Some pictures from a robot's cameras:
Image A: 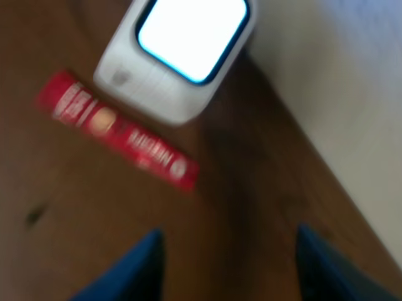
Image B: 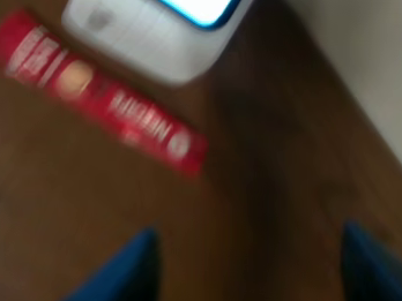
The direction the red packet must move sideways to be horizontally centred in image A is right.
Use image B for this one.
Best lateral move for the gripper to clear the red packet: right.
